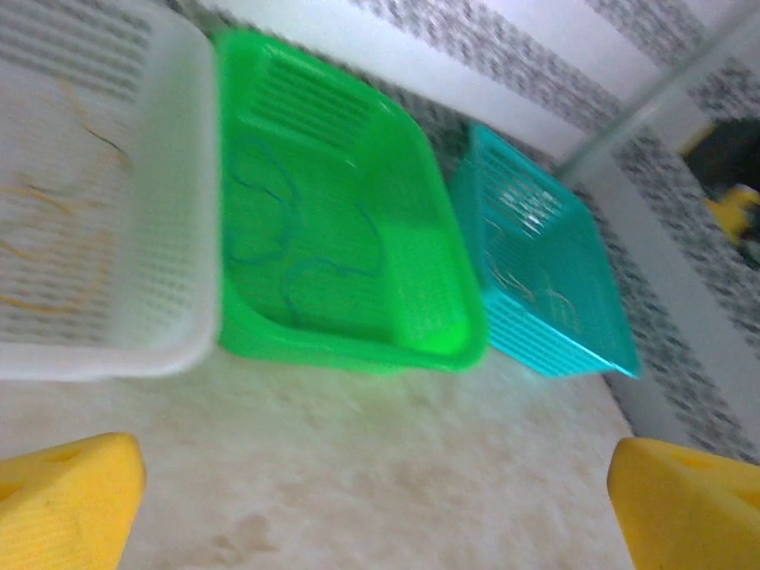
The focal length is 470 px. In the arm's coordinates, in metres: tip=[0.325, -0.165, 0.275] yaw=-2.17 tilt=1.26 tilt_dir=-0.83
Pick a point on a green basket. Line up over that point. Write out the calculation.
Green basket: pixel (349, 273)
Spot straight below the gripper: below the picture
Offset right in the picture ≈ 0.133 m
Offset up in the picture ≈ 0.315 m
Picture right, in the arm's axes = (cos(yaw), sin(yaw)) = (cos(-2.17), sin(-2.17)) = (-0.564, -0.826)
Picture up, in the arm's axes = (-sin(yaw), cos(yaw)) = (0.826, -0.564)
Move = offset right * picture right + offset up * picture up = 0.133 * (-0.564, -0.826) + 0.315 * (0.826, -0.564) = (0.185, -0.288) m
New position = tip + move = (0.325, -0.165) + (0.185, -0.288) = (0.510, -0.453) m
Length of the move = sqrt(0.185^2 + (-0.288)^2) = 0.342 m
Lined up before moving (within 0.02 m)? 0.342 >= 0.02, so no
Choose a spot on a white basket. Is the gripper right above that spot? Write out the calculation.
White basket: pixel (109, 252)
Spot straight below the gripper: below the picture
Offset right in the picture ≈ -0.080 m
Offset up in the picture ≈ 0.225 m
Picture right, in the arm's axes = (cos(yaw), sin(yaw)) = (cos(-2.17), sin(-2.17)) = (-0.564, -0.826)
Picture up, in the arm's axes = (-sin(yaw), cos(yaw)) = (0.826, -0.564)
Move = offset right * picture right + offset up * picture up = -0.080 * (-0.564, -0.826) + 0.225 * (0.826, -0.564) = (0.231, -0.061) m
New position = tip + move = (0.325, -0.165) + (0.231, -0.061) = (0.556, -0.226) m
Length of the move = sqrt(0.231^2 + (-0.061)^2) = 0.239 m
Lined up (within 0.02 m)? 0.239 >= 0.02, so no
